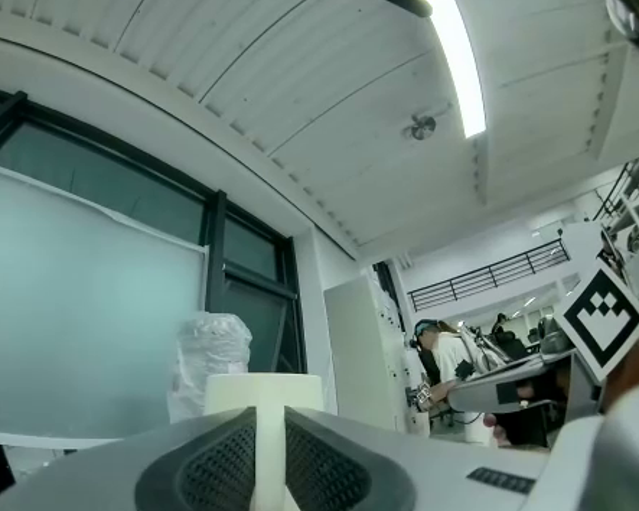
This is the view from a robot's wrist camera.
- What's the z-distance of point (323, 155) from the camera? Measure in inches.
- About 80.0 inches.
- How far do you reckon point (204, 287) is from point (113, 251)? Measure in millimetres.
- About 603 millimetres.
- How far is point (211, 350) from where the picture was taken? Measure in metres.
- About 0.557 metres.
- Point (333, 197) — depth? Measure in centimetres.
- About 249.4 centimetres.
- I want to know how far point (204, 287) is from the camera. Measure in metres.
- About 1.271 metres.
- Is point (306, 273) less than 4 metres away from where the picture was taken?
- Yes.
